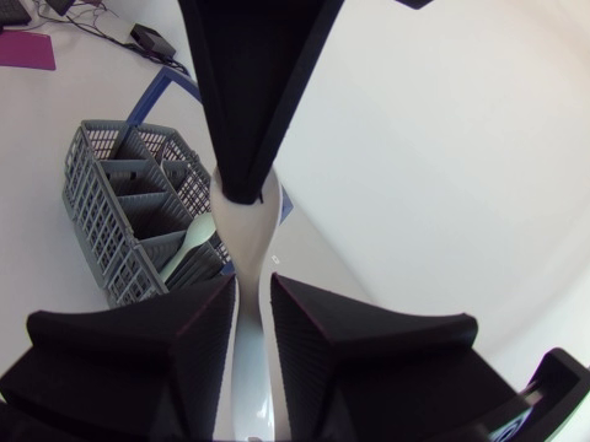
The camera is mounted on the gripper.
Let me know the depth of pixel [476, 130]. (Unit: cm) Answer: 58.3
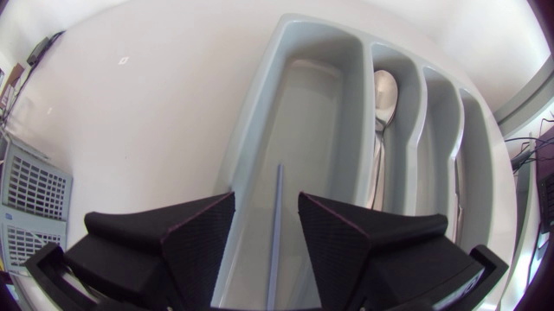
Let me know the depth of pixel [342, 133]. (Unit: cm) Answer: 16.6
